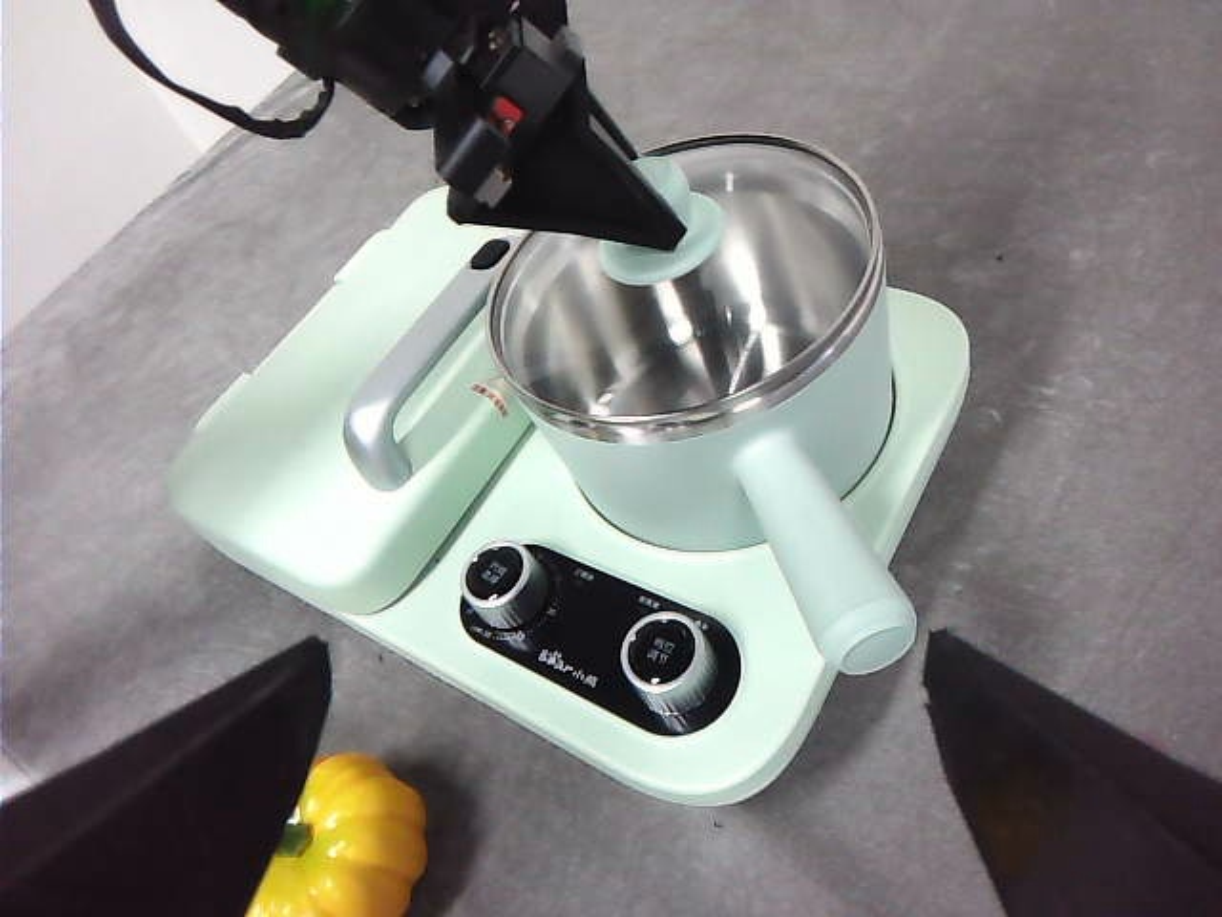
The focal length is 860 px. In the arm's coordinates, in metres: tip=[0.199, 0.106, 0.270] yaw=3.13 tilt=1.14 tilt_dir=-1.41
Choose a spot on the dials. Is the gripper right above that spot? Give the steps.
Dials: at (661, 654)
Going straight down, the gripper lands: below the picture
Offset right in the picture ≈ -0.047 m
Offset up in the picture ≈ 0.100 m
Picture right, in the arm's axes = (cos(yaw), sin(yaw)) = (cos(3.13), sin(3.13)) = (-1.000, 0.012)
Picture up, in the arm's axes = (-sin(yaw), cos(yaw)) = (-0.012, -1.000)
Move = offset right * picture right + offset up * picture up = -0.047 * (-1.000, 0.012) + 0.100 * (-0.012, -1.000) = (0.046, -0.101) m
New position = tip + move = (0.199, 0.106) + (0.046, -0.101) = (0.245, 0.005) m
Distance to move = sqrt(0.046^2 + (-0.101)^2) = 0.111 m
Lined up (within 0.02 m)? 0.111 >= 0.02, so no
